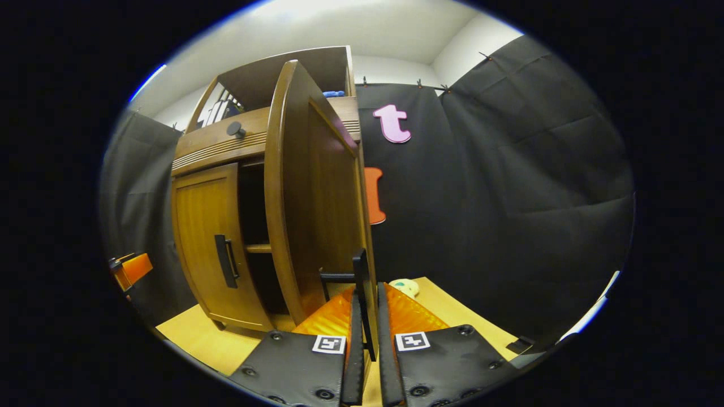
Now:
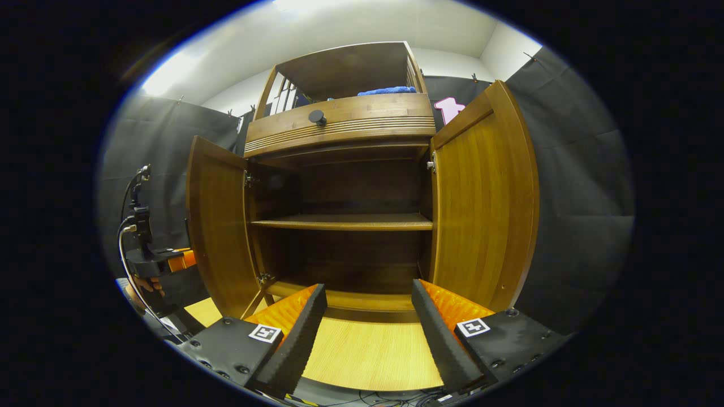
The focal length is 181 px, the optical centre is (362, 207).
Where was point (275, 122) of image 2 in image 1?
[200, 136]
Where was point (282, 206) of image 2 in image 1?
hidden
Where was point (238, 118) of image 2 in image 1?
[181, 132]
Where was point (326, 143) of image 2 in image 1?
[246, 157]
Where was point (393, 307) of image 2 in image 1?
hidden
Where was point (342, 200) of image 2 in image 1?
hidden
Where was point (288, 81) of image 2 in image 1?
[227, 92]
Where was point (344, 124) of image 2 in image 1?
[262, 136]
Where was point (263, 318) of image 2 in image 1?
on the gripper
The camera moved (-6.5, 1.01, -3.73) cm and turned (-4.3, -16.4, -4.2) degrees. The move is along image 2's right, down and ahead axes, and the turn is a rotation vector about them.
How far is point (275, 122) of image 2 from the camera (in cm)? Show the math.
Same point in image 1: (200, 136)
Lens distortion: too large to triangulate
Estimated depth ≈ 43.5 cm
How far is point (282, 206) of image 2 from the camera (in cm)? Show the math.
Same point in image 1: hidden, so can't triangulate
Estimated depth ≈ 65.6 cm
